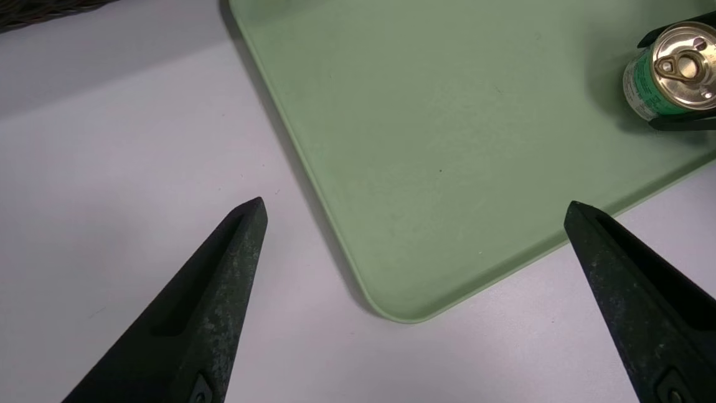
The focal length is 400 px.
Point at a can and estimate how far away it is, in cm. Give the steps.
Location: (682, 73)
Opposite edges: (671, 26), (687, 111)
Size in pixels = √((687 - 671)² + (111 - 26)²) = 86 px
Real size ≈ 6.3 cm
Depth = focal length · real size / size in pixels = 400 · 6.3 / 86 = 29.3 cm
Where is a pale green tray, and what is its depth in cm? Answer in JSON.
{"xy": [463, 125], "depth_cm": 29.5}
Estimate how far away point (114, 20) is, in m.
0.255
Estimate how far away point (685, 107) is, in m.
0.286
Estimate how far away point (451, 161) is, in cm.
29.0
